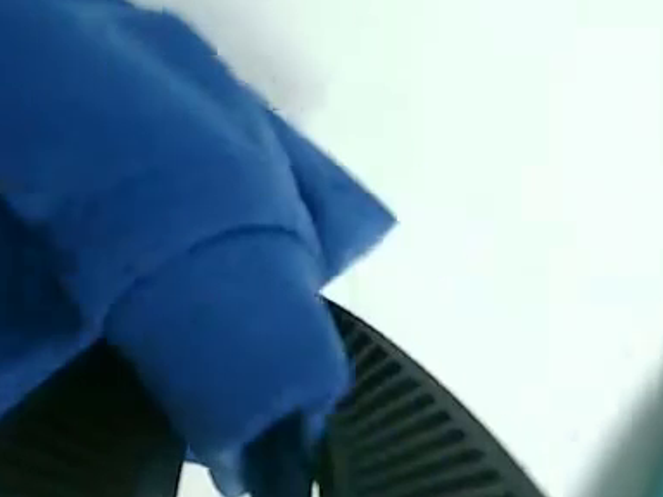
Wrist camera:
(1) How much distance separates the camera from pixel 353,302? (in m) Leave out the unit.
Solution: 0.159
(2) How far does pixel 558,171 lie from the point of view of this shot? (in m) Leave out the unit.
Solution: 0.154
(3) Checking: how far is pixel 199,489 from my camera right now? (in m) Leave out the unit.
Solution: 0.167
